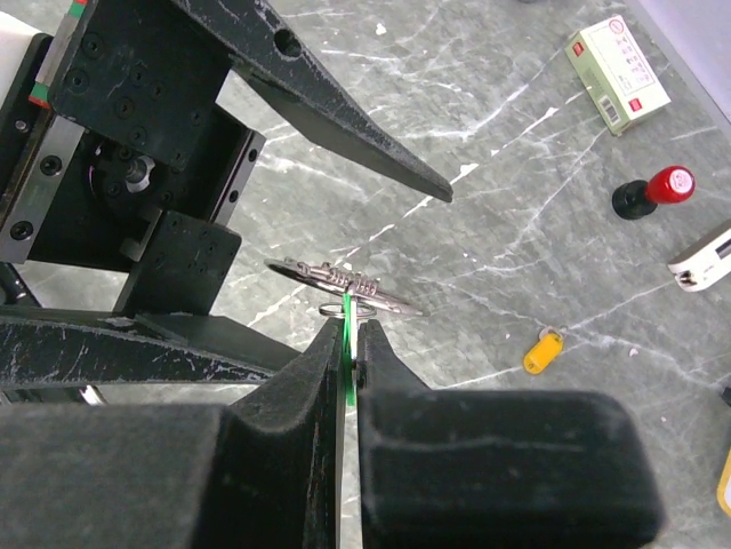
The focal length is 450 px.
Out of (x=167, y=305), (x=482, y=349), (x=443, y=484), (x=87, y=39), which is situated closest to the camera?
(x=443, y=484)

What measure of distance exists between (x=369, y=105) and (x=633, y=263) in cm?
33.2

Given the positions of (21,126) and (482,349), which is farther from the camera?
(482,349)

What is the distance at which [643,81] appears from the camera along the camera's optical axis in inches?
18.48

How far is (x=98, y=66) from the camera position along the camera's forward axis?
0.392ft

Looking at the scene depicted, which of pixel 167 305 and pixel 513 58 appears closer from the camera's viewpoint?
pixel 167 305

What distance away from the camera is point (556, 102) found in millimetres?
497

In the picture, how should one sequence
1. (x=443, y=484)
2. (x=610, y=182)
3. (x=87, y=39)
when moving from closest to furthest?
(x=443, y=484), (x=87, y=39), (x=610, y=182)

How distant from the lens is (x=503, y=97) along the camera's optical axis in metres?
0.490

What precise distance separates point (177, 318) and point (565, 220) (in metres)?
0.428

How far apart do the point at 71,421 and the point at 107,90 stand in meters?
0.120

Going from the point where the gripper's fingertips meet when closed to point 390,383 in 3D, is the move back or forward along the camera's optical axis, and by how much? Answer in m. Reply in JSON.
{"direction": "back", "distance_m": 0.062}

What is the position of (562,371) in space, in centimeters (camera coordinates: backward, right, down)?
(-46.3, 19.5, 10.3)

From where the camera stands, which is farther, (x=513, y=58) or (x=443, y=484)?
(x=513, y=58)

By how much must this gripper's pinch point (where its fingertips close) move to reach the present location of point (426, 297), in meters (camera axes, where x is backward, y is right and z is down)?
(-0.305, 0.056, 0.010)

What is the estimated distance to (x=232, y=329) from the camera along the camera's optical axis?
7.00 inches

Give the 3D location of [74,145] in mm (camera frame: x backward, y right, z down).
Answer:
(-130, -88, -37)

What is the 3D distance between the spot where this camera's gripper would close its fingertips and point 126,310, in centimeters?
8.5

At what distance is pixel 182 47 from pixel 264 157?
0.326 m

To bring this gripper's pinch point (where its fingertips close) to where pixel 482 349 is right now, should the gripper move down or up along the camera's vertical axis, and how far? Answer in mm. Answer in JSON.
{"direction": "down", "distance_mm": 62}

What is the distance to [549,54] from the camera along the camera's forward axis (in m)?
0.503

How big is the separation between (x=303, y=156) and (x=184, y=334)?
0.332 metres

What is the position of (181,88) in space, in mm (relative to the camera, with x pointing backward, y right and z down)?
(-139, -60, -57)

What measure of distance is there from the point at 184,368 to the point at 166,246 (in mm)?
46

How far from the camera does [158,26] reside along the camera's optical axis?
0.414ft

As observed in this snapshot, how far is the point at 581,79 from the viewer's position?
1.635 feet

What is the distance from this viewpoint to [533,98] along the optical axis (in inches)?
19.46
